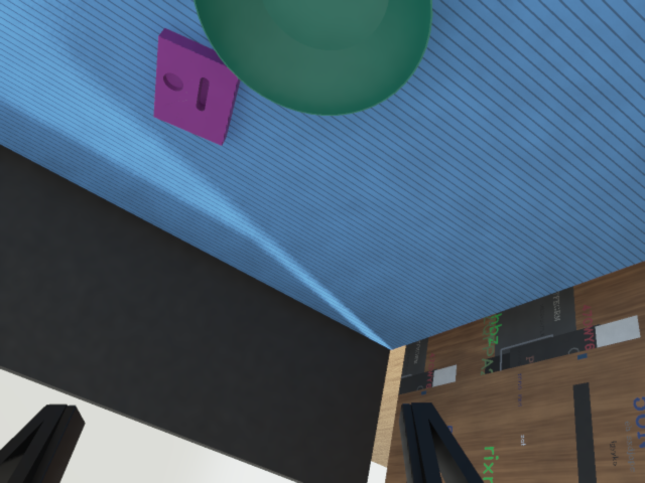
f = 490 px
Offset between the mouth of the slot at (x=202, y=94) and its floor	1.0 cm
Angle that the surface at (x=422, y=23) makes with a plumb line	31 degrees
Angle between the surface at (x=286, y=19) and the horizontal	0 degrees
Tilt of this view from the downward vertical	55 degrees
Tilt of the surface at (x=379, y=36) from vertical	53 degrees
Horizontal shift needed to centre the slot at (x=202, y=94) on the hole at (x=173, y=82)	3.2 cm
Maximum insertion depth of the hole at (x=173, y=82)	0.6 cm
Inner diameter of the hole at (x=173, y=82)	2.2 cm
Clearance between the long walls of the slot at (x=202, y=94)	1.0 cm
